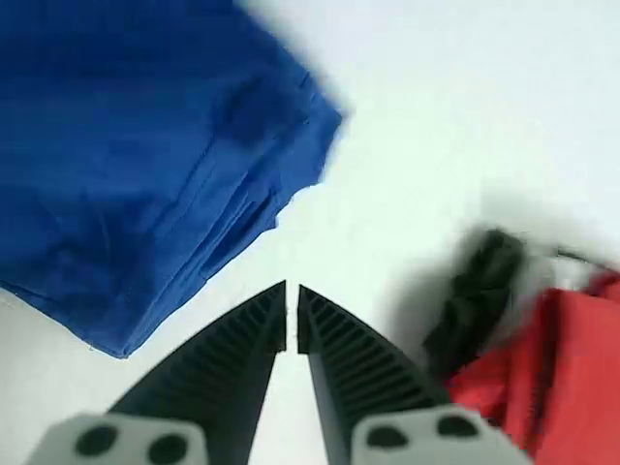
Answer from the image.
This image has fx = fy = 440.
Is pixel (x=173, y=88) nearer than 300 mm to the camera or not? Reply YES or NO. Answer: YES
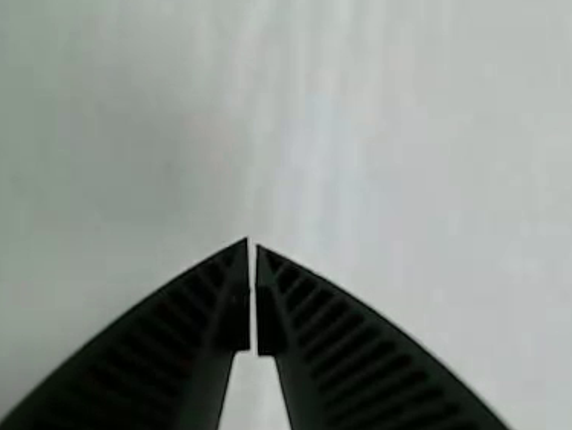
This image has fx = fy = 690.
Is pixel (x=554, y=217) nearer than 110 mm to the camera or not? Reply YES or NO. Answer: NO
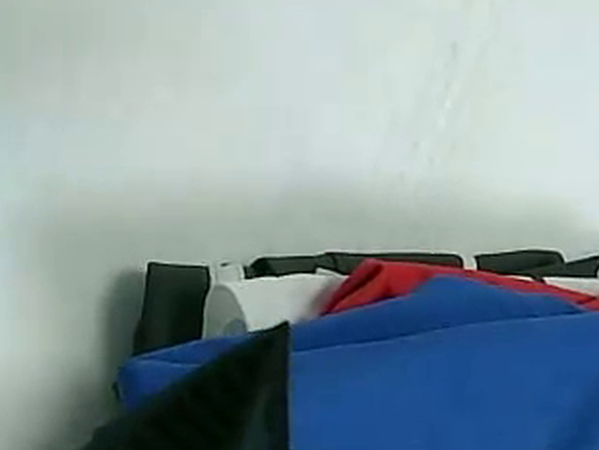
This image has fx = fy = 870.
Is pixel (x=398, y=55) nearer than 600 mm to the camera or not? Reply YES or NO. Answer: YES
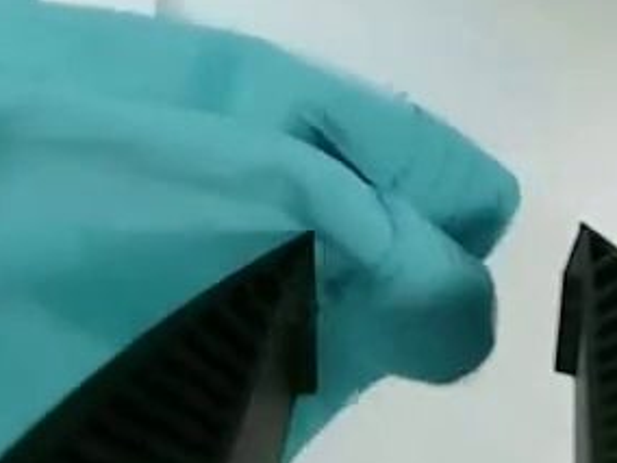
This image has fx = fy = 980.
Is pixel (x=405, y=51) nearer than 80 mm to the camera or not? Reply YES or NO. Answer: NO
